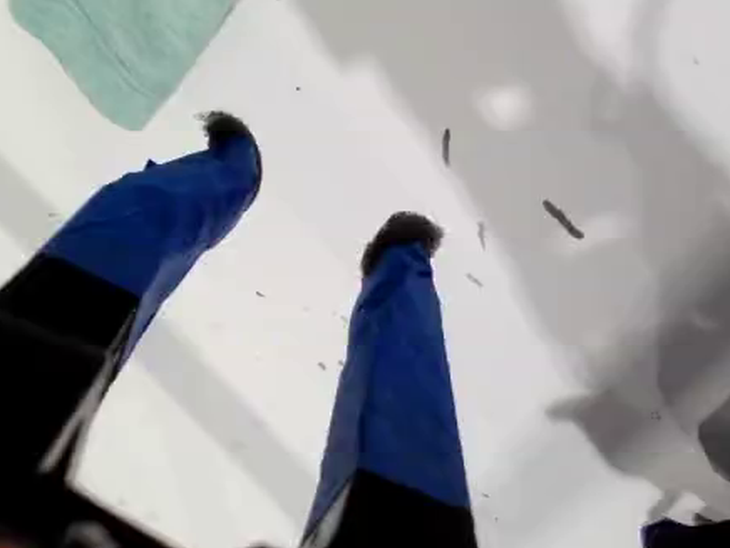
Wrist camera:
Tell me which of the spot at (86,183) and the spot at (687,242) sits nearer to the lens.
spot at (687,242)
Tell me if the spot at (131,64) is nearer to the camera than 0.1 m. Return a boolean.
false
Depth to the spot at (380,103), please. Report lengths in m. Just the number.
0.226
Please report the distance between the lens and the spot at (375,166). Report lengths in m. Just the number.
0.238
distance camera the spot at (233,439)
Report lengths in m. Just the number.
0.337
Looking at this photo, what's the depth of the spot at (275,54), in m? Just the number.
0.231
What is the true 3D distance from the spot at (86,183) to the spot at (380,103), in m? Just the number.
0.125
